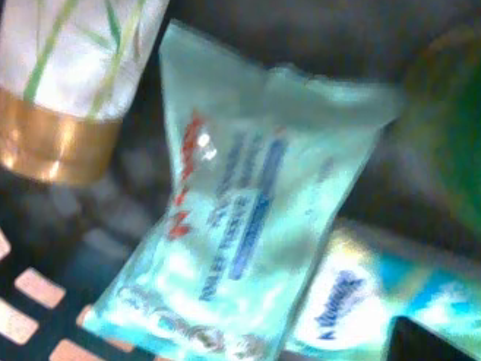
in this photo, which way does the white tube have to slide to end up at the pale teal packet: right or left? Format: JSON

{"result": "right"}

In the image, does the white tube appear up or down from the pale teal packet? Format: JSON

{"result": "up"}

